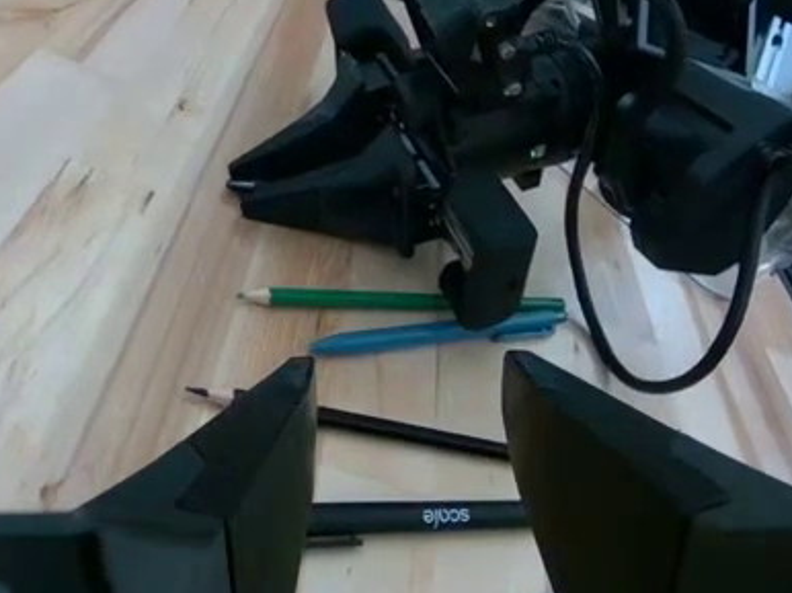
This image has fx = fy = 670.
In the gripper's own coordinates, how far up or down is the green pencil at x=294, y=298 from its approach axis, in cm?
down: 5.0
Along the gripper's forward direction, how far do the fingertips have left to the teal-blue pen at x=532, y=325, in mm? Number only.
198
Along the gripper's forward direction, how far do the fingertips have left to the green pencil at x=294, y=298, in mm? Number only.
156
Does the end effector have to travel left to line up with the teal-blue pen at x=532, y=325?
No
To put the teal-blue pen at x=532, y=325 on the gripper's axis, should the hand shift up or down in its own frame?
down
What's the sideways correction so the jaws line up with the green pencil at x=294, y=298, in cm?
left: 3.1
